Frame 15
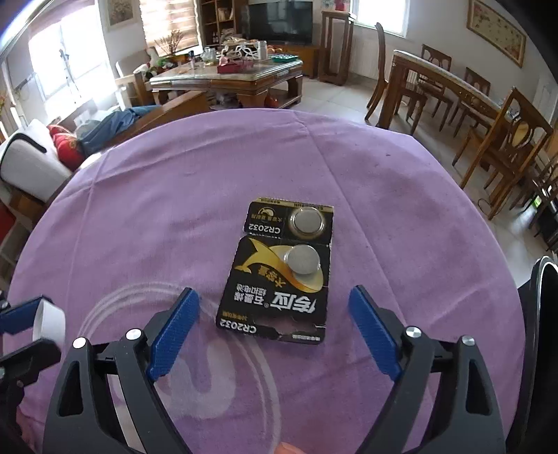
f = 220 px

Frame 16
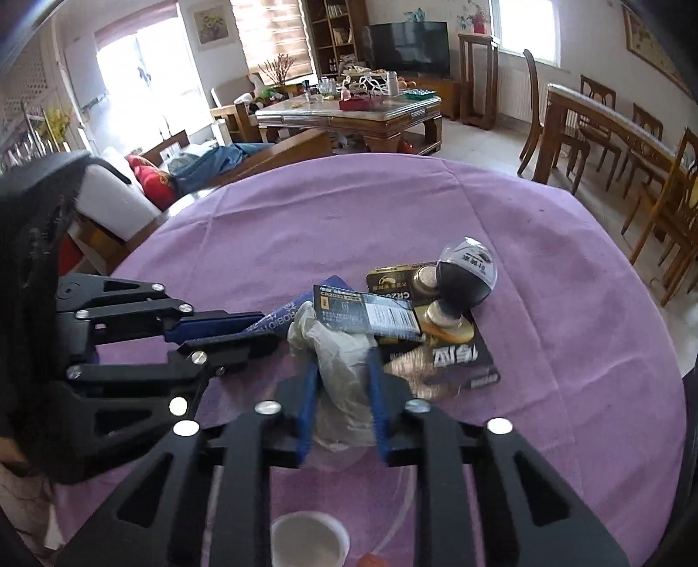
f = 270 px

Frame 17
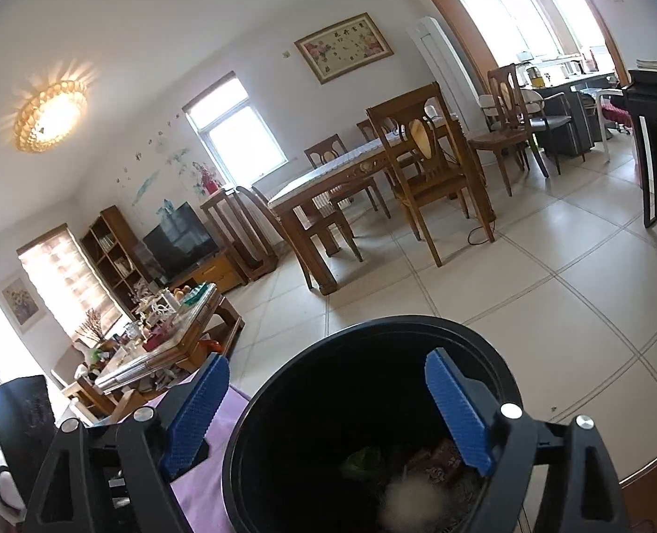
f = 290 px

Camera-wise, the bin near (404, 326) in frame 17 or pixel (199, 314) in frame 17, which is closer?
Going with the bin near (404, 326) in frame 17.
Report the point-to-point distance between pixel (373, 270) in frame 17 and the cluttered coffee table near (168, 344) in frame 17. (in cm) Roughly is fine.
I'd say 158 centimeters.
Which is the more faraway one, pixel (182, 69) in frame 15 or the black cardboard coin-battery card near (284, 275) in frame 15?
My answer is pixel (182, 69) in frame 15.
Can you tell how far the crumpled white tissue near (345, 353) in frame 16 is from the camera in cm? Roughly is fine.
Somewhere near 11 centimeters.
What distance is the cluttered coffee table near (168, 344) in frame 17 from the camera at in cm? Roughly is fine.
That's 172 centimeters.
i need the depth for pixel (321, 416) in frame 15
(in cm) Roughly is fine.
I'd say 8 centimeters.
